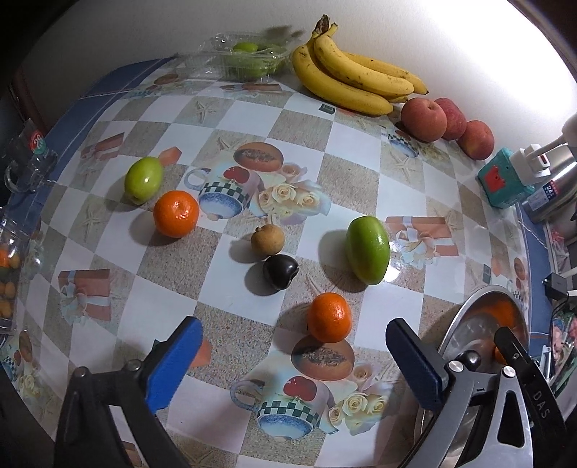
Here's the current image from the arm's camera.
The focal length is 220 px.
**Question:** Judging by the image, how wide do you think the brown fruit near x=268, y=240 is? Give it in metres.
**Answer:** 0.025m

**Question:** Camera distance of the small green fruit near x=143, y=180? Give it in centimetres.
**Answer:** 16.1cm

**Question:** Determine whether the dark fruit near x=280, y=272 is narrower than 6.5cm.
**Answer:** yes

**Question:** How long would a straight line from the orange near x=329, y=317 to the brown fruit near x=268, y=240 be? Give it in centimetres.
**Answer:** 7.2cm

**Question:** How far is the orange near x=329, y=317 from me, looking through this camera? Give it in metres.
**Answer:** 0.144m

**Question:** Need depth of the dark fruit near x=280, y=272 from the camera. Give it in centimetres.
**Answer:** 16.2cm

